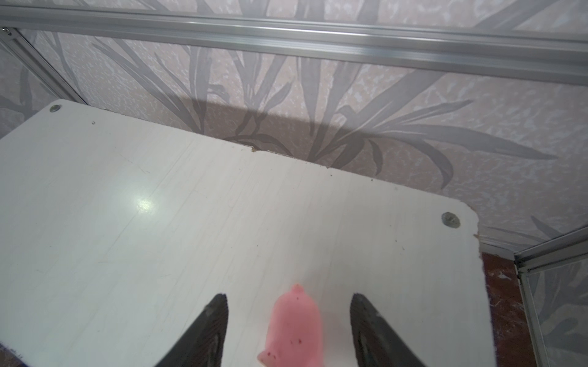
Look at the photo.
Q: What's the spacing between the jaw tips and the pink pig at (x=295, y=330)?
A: around 2.4 centimetres
